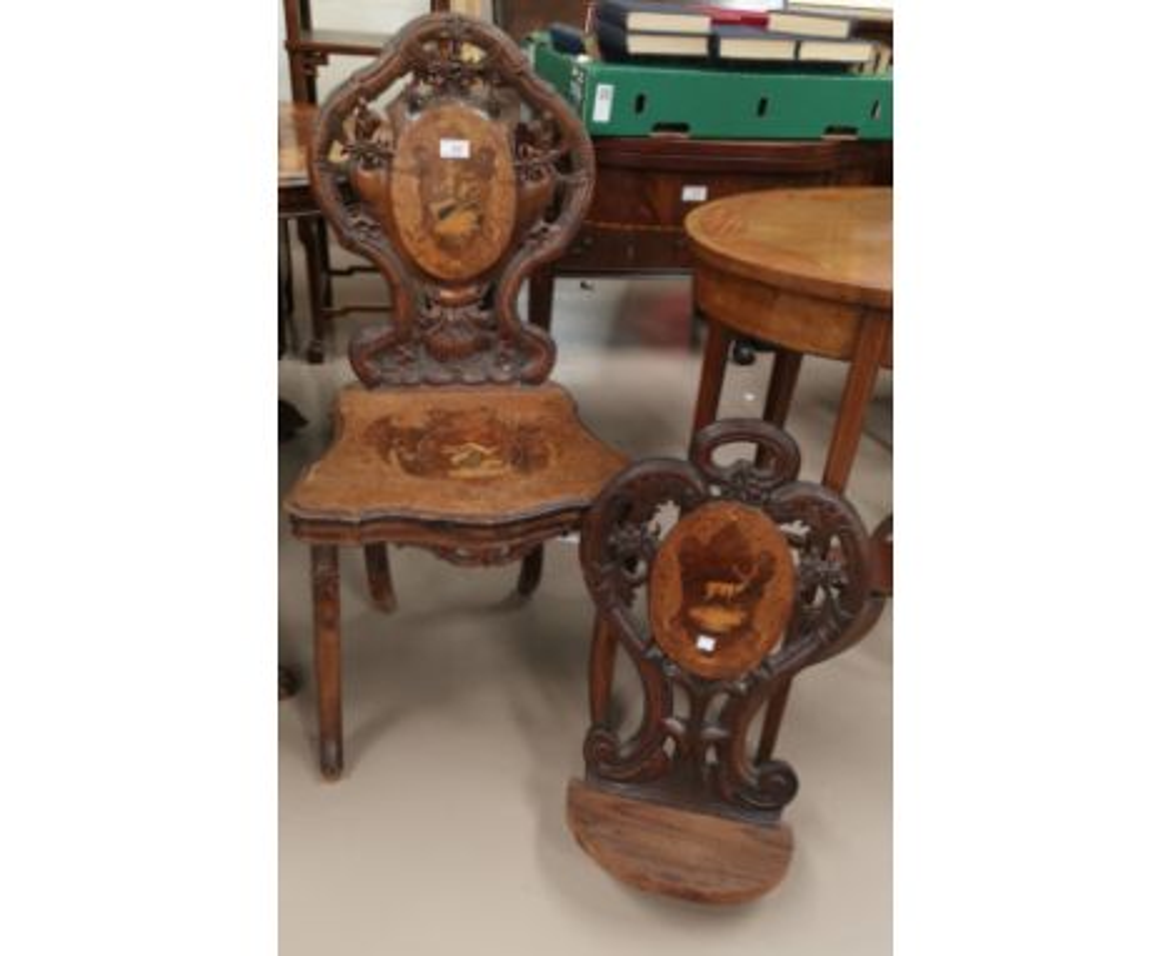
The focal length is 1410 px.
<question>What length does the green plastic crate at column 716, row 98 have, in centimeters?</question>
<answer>I'd put the green plastic crate at column 716, row 98 at 57.2 cm.</answer>
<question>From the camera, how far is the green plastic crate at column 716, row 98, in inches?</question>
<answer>Estimated at 87.8 in.</answer>
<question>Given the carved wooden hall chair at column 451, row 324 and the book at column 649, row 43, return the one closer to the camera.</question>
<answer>The carved wooden hall chair sits closer.</answer>
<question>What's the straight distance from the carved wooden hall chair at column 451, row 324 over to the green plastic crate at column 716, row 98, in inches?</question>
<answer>I get 28.7 in.</answer>
